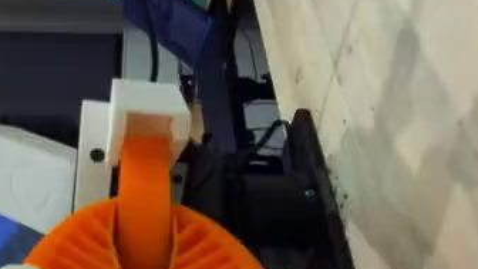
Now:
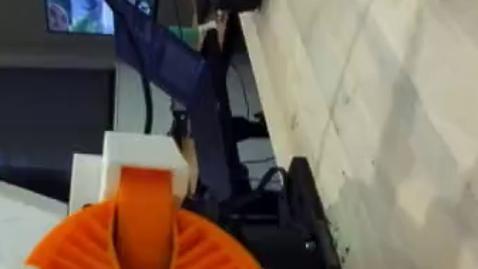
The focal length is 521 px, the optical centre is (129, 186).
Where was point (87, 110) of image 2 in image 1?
[94, 75]
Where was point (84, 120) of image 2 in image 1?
[91, 85]
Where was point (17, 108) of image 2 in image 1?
[24, 73]
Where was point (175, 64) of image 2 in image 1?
[183, 24]
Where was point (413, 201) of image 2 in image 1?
[409, 146]
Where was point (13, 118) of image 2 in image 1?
[20, 83]
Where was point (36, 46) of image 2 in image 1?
[42, 9]
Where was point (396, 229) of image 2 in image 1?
[392, 175]
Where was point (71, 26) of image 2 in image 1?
out of view
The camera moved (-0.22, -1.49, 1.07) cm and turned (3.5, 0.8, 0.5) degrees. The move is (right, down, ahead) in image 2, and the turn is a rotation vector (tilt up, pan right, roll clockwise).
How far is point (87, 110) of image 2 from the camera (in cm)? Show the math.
Match in image 1: (94, 75)
Lens distortion: small
Corrected for the turn = (94, 75) rotated by (-3.5, -0.8, -0.5) degrees = (86, 108)
Shift in y = 108 - 110 = -2 px, too small to triangulate
Depth ≈ 345.8 cm
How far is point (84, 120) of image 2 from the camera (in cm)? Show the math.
Match in image 1: (91, 85)
Lens distortion: small
Corrected for the turn = (91, 85) rotated by (-3.5, -0.8, -0.5) degrees = (83, 118)
Shift in y = 118 - 120 = -2 px, too small to triangulate
Depth ≈ 340.7 cm
